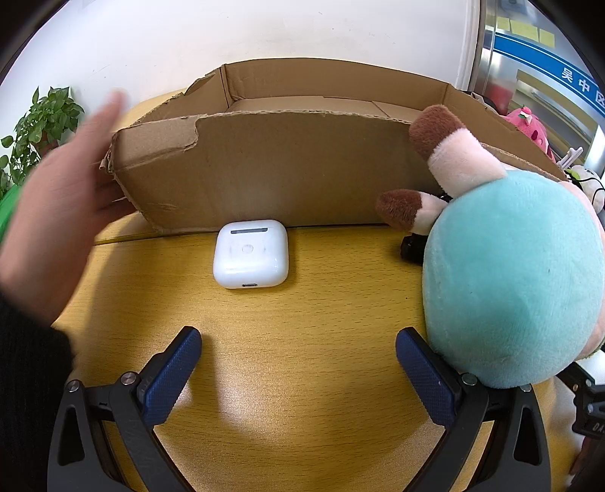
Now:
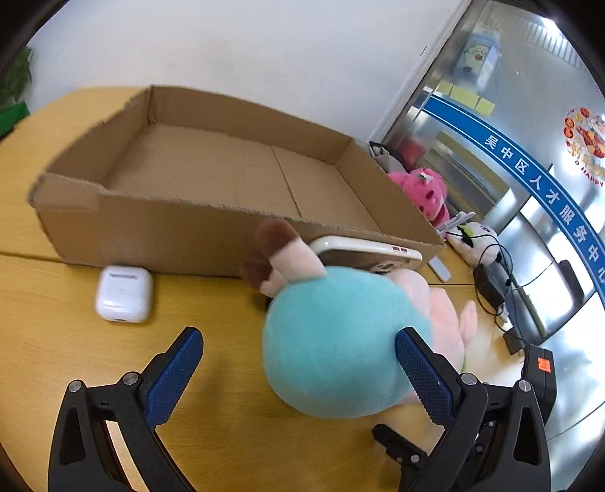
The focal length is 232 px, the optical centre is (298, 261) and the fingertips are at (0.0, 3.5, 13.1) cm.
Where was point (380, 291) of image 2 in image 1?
[565, 195]
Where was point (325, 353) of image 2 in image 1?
[535, 281]
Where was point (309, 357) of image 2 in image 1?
[515, 291]
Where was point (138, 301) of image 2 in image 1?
[273, 259]
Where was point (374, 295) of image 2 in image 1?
[562, 198]
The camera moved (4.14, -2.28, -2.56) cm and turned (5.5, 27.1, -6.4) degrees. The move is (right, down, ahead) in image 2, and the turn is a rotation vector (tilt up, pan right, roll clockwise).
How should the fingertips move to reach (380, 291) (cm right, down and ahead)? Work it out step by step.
Same point in image 1: (565, 195)
Lens distortion: too large to triangulate
Depth ~ 12.2 cm
Right of the camera ~ 4.6 cm
Down from the camera ~ 1.7 cm
From the fingertips = (right, down, depth) - fingertips = (4.6, 1.7, 12.2) - (0.0, 3.5, 13.1) = (4.6, -1.8, -0.9) cm
Is that point where the fingertips would close? no
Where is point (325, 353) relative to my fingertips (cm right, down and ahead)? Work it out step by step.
Same point in image 1: (535, 281)
Lens distortion: too large to triangulate
Depth ~ 10.9 cm
Right of the camera ~ 1.4 cm
Down from the camera ~ 4.6 cm
From the fingertips = (right, down, depth) - fingertips = (1.4, 4.6, 10.9) - (0.0, 3.5, 13.1) = (1.4, 1.1, -2.2) cm
Is that point where the fingertips would close? yes
